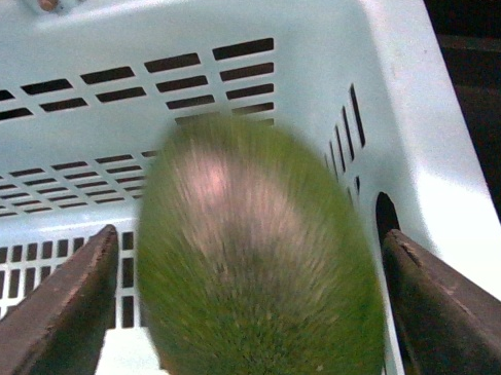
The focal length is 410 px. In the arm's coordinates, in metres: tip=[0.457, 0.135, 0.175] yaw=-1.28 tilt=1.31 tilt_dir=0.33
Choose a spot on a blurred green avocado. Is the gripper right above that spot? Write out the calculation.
Blurred green avocado: at (254, 260)
Going straight down, the gripper lands at: (246, 242)
Offset right in the picture ≈ 0.002 m
Offset up in the picture ≈ -0.008 m
Picture right, in the arm's axes = (cos(yaw), sin(yaw)) = (cos(-1.28), sin(-1.28)) = (0.287, -0.958)
Picture up, in the arm's axes = (-sin(yaw), cos(yaw)) = (0.958, 0.287)
Move = offset right × picture right + offset up × picture up = 0.002 × (0.287, -0.958) + (-0.008) × (0.958, 0.287) = (-0.007, -0.004) m
New position = tip + move = (0.457, 0.135) + (-0.007, -0.004) = (0.450, 0.131) m
Distance to move = √((-0.007)² + (-0.004)²) = 0.008 m
Lined up (within 0.02 m)? 0.008 < 0.02, so yes
